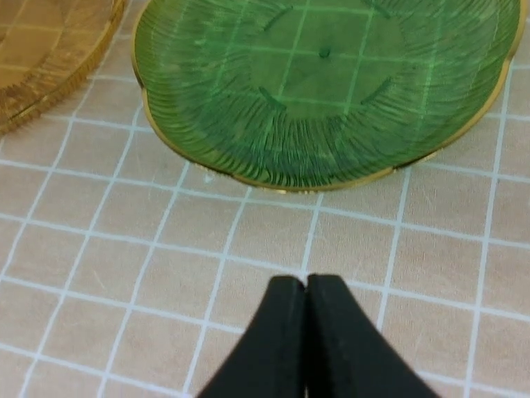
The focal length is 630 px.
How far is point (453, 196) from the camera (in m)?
0.36
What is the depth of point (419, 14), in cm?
42.6
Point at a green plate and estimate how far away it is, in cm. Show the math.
Position in the image: (330, 30)
Edge pixels: (133, 44), (517, 44)
Apparent span = 517 - 133 = 384 px
Physical span ~ 24.1 cm
Depth = focal length * physical span / apparent span = 630 * 24.1 / 384 = 39.5 cm
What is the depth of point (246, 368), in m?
0.08
